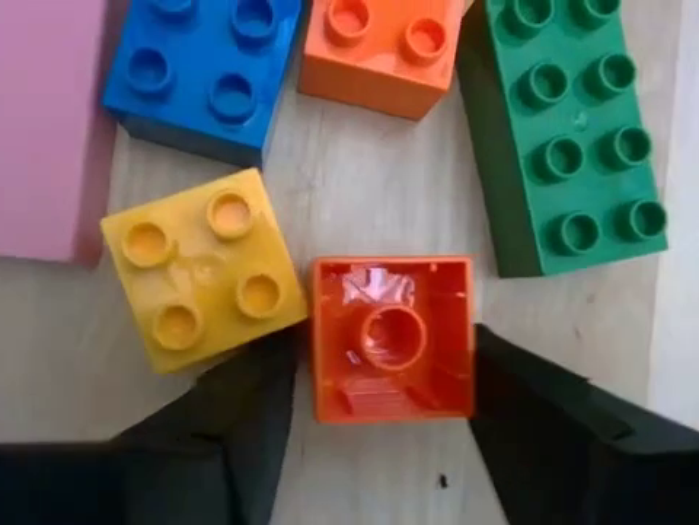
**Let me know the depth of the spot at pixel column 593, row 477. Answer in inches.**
2.4 inches, roughly.

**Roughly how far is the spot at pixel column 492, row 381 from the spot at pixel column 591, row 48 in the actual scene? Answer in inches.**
Looks like 3.0 inches.

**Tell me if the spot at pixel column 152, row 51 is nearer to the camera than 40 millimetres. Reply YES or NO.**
NO

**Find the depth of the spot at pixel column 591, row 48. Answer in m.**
0.106 metres.

